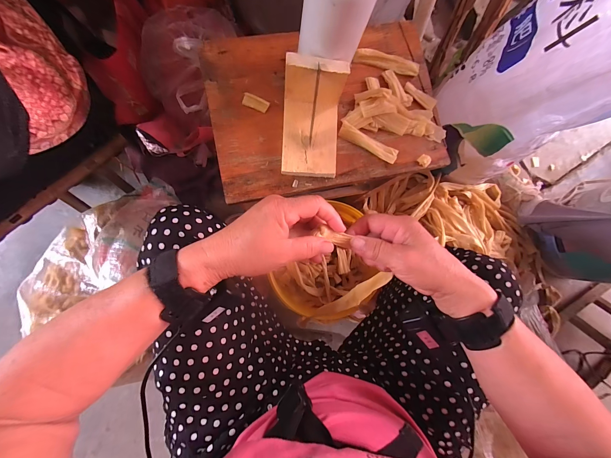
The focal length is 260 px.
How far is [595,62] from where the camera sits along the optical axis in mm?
309

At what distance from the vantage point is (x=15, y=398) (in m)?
0.183

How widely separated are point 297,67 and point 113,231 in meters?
0.467

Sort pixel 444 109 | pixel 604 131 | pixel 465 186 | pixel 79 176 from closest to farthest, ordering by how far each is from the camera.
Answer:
pixel 79 176 → pixel 444 109 → pixel 465 186 → pixel 604 131

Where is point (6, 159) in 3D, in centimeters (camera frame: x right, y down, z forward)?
(-38.8, -9.1, 33.2)

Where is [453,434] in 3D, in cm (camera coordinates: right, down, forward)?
(19.6, 27.2, 34.1)

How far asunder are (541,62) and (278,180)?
1.272ft

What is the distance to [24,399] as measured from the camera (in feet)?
0.608

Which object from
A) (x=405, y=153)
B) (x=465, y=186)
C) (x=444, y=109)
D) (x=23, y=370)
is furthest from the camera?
(x=465, y=186)

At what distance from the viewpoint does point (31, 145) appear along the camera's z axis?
1.211 ft

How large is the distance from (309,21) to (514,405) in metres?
0.449

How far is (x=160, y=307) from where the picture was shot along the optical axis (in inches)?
8.68

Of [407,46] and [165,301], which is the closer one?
[165,301]

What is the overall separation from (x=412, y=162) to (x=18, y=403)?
47.5 centimetres

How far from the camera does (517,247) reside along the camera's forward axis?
0.735m

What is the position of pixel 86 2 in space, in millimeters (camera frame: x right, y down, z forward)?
(-487, -501, 569)

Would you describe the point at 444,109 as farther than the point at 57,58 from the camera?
Yes

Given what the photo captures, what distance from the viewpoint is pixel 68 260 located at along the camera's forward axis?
1.693ft

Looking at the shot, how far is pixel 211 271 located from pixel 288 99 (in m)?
0.258

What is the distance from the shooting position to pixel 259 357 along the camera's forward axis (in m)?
0.362

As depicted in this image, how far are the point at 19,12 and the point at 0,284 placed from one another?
0.693m

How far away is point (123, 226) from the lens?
52.0cm

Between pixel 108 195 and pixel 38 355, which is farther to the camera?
pixel 108 195
